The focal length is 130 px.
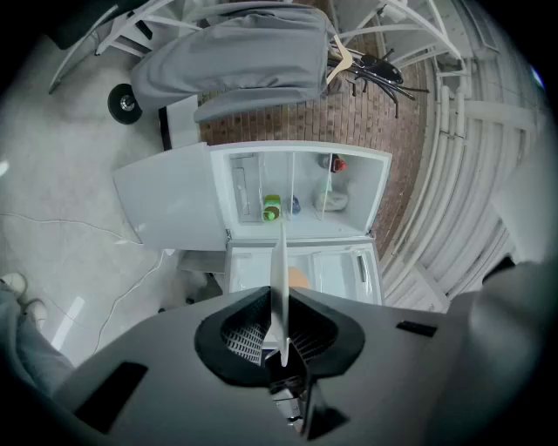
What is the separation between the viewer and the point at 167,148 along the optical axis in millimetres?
803

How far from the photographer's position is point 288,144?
46.6 centimetres

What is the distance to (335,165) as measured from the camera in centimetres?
61.4

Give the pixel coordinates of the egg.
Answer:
(300,277)

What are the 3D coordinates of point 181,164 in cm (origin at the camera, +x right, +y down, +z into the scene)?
(-36.8, -22.8, 41.6)

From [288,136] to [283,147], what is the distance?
21.94 inches

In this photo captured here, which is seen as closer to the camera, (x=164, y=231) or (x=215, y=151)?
(x=215, y=151)

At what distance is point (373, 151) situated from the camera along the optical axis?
0.473 meters

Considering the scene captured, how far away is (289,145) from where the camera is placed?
1.536 ft

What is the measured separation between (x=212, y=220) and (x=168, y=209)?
0.737 feet

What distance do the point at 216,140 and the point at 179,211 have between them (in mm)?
684

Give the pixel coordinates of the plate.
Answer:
(280, 253)

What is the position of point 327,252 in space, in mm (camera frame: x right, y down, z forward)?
(242, 140, 612)

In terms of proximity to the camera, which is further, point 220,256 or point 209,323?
point 220,256

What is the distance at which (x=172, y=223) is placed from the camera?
551 mm

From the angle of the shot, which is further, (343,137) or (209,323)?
(343,137)

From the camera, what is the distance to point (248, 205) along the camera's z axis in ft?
2.355

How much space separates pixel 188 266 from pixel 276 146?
1.175 m

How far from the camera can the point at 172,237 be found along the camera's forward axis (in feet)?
1.961
